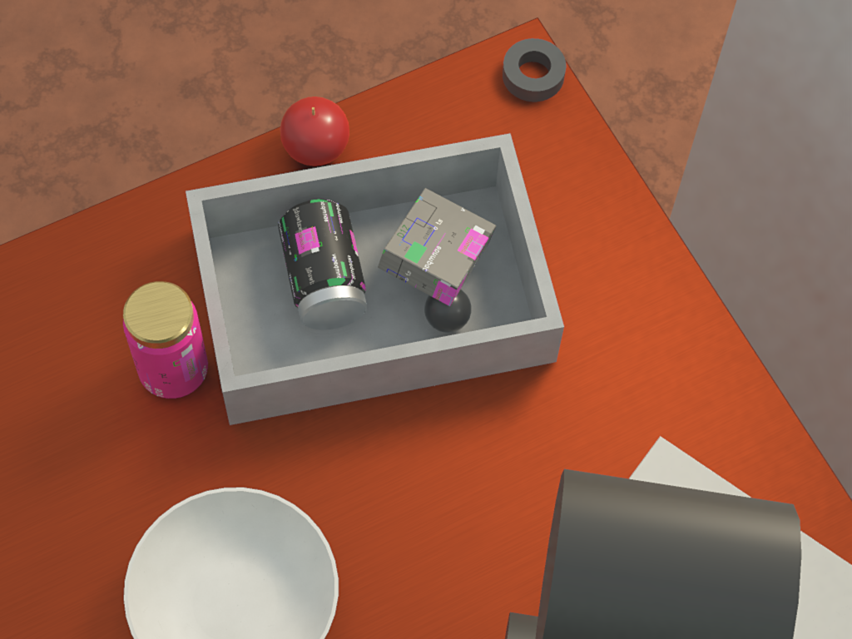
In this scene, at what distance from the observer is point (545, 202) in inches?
65.04

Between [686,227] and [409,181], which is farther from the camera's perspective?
[686,227]

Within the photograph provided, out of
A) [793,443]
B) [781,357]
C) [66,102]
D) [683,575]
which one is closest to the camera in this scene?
[683,575]

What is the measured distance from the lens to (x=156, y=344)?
4.770 ft

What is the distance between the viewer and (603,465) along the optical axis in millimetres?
1540

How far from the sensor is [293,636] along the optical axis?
1456 millimetres

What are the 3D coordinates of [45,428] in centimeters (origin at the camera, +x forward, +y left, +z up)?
(154.3, 33.7, -9.7)

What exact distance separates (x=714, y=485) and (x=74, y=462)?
1.821 feet

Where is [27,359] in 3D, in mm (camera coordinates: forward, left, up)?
(1571, 359, -36)

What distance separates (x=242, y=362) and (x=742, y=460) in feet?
1.494

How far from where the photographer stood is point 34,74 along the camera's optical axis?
2.571 meters

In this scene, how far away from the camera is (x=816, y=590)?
4.648ft

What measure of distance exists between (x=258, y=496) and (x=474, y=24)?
1.311 meters

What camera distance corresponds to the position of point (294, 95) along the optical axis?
2565mm

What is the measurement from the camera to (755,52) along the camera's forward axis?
195.8cm

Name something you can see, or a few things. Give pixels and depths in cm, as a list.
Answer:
- jar [323,264]: 154.2 cm

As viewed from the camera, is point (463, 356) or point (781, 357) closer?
point (463, 356)

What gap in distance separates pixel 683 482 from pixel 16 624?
57.3 centimetres
